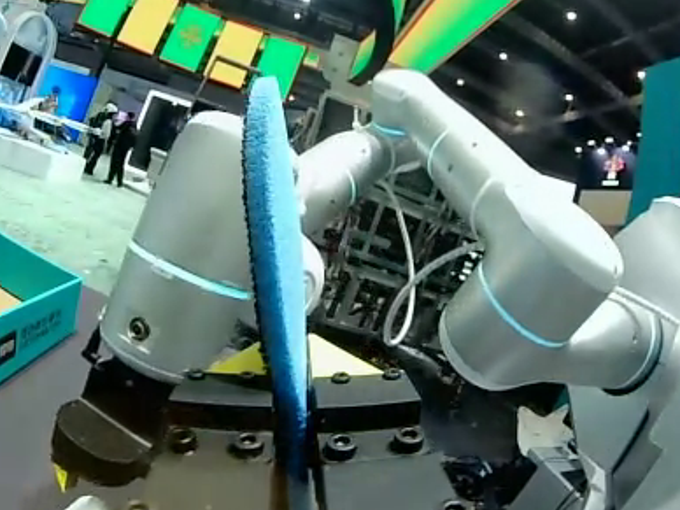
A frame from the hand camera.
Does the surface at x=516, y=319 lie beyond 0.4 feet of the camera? yes
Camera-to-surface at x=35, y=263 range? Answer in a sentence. The surface at x=35, y=263 appears at a camera distance of 2.0 feet.
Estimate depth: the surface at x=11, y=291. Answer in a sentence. Looking through the camera, the surface at x=11, y=291 is about 2.0 feet away.
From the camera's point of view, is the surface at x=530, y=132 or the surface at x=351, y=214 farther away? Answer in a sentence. Between the surface at x=351, y=214 and the surface at x=530, y=132, the greater distance from the camera belongs to the surface at x=530, y=132.
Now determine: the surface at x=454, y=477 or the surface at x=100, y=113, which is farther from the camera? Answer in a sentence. Between the surface at x=454, y=477 and the surface at x=100, y=113, the more distant from the lens is the surface at x=100, y=113.
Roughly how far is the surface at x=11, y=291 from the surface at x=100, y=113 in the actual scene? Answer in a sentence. The vector from the surface at x=11, y=291 to the surface at x=100, y=113 has a length of 21.4 feet.
